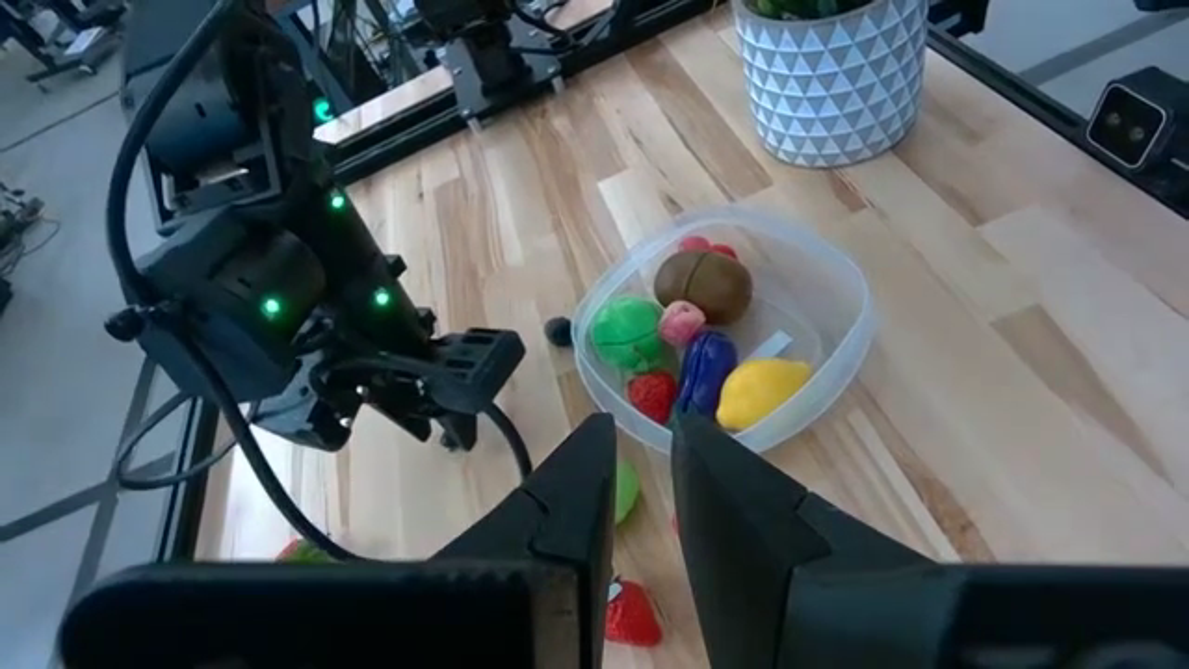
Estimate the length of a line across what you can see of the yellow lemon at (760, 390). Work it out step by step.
Real size ≈ 3.1 cm
Edges: (739, 365), (775, 408)
Size in the image = √((775 - 739)² + (408 - 365)²) = 56 px
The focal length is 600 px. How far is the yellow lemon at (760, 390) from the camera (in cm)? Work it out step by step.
Distance = focal length × real size / size in the image = 600 × 3.1 / 56 = 33.2 cm
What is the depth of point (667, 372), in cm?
38.6
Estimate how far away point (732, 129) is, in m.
0.55
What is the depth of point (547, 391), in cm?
44.4
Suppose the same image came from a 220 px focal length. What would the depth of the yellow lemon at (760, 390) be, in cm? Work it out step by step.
Distance = focal length × real size / size in the image = 220 × 3.1 / 56 = 12.2 cm
